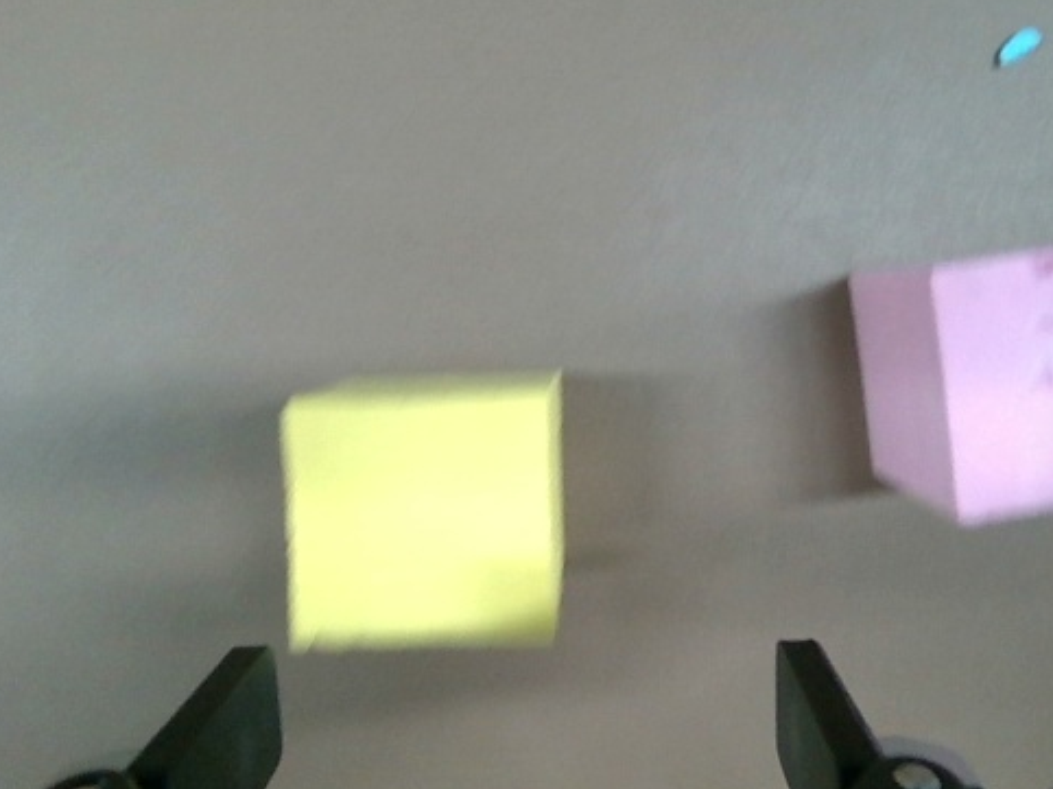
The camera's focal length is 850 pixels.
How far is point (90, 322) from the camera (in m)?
0.26
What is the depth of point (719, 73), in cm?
25.4
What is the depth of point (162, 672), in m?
0.26
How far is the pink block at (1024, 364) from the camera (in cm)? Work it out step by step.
Actual size ≈ 6.2 cm
Opposite edges: (1010, 254), (1044, 509)
Size in pixels = √((1044 − 1010)² + (509 − 254)²) = 257 px
Depth = focal length × actual size / size in pixels = 850 × 6.2 / 257 = 20.5 cm
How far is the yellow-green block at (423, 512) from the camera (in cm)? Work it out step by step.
Actual size ≈ 6.4 cm
Opposite edges: (289, 516), (559, 508)
Size in pixels = √((559 − 289)² + (516 − 508)²) = 270 px
Depth = focal length × actual size / size in pixels = 850 × 6.4 / 270 = 20.1 cm
